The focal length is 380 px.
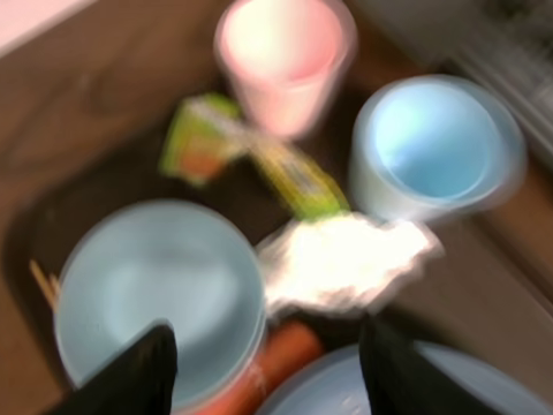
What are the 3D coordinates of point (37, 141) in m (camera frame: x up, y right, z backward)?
(0.054, -0.195, -0.299)

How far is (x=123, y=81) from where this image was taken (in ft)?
1.036

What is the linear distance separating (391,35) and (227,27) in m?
0.171

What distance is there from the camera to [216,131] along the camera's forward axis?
0.803 feet

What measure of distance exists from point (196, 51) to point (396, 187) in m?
0.225

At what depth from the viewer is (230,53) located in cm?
22.4

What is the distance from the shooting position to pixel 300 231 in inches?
9.87

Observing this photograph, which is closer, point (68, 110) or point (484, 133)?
point (484, 133)

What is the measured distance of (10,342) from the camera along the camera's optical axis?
0.825 feet

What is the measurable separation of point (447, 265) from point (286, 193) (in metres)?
0.130

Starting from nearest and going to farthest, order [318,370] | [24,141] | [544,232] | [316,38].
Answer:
[318,370], [316,38], [544,232], [24,141]

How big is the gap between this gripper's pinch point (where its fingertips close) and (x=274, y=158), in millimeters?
154

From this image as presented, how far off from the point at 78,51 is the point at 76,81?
0.104ft

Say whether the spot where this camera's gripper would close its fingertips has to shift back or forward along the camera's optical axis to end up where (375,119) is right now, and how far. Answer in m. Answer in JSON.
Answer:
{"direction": "forward", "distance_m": 0.114}

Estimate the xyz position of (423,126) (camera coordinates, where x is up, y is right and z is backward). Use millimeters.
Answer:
(51, 92, -236)

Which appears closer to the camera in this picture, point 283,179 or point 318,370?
point 318,370

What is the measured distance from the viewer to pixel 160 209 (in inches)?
9.77

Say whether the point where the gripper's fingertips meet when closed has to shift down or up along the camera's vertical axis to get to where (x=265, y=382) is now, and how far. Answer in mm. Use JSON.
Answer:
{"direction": "down", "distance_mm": 67}

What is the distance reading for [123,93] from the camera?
0.312 m

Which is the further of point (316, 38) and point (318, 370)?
point (316, 38)

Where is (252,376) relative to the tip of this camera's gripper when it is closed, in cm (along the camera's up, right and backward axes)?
(-6.4, -1.1, -12.0)

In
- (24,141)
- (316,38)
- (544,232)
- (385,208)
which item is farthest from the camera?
(24,141)

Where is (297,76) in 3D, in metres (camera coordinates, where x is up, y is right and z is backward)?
(0.099, 0.016, -0.283)

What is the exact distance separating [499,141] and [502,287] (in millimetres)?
114

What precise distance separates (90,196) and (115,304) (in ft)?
0.295

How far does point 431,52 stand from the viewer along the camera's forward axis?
0.997 feet

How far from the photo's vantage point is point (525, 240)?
0.890 ft
